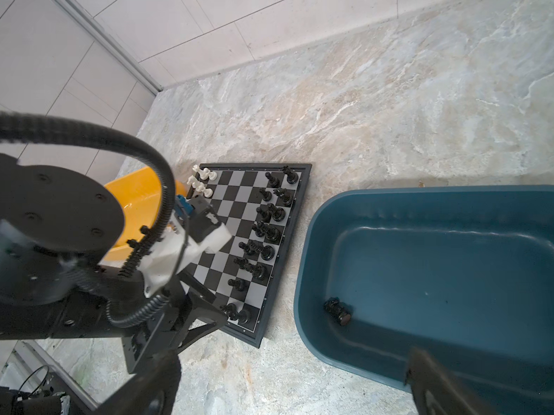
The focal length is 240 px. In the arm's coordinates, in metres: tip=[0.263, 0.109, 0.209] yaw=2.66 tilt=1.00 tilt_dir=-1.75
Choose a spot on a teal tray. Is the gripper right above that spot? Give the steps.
Teal tray: at (314, 228)
Going straight down, the gripper lands at: (366, 358)
Gap right in the picture ≈ -0.033 m
Gap up in the picture ≈ 0.124 m
Picture right, in the arm's axes = (cos(yaw), sin(yaw)) = (cos(2.66), sin(2.66)) = (-0.886, 0.463)
Picture up, in the arm's axes = (-sin(yaw), cos(yaw)) = (-0.463, -0.886)
Move = gap right × picture right + gap up × picture up = -0.033 × (-0.886, 0.463) + 0.124 × (-0.463, -0.886) = (-0.028, -0.125) m
Target = tip + move = (0.263, 0.109) + (-0.028, -0.125) = (0.235, -0.016) m
Distance to move = √((-0.028)² + (-0.125)²) = 0.128 m
Lined up (within 0.02 m)? 0.128 ≥ 0.02, so no
